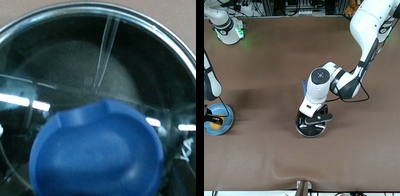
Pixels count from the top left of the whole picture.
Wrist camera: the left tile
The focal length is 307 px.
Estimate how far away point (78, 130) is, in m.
0.138
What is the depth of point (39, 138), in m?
0.135
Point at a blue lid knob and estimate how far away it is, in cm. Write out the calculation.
Pixel: (97, 164)
Edge pixels: (32, 185), (161, 143)
Apparent size = sqrt((161 - 32)**2 + (185 - 143)**2) = 136 px
Physical size ~ 6.0 cm
Distance from the camera = focal length * physical size / apparent size = 307 * 6.0 / 136 = 13.5 cm
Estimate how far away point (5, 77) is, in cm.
22.0
